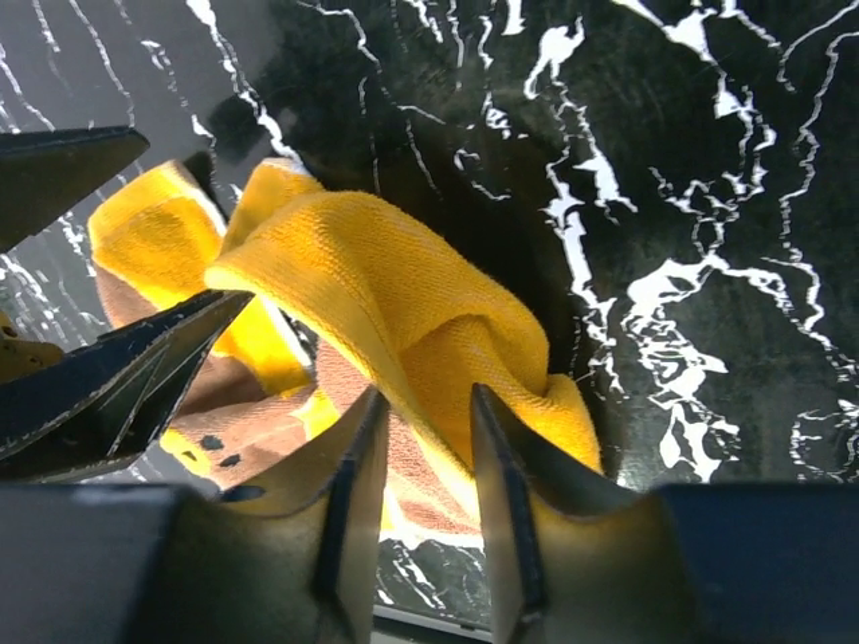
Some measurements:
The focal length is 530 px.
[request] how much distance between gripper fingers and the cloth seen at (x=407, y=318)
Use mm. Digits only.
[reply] 23
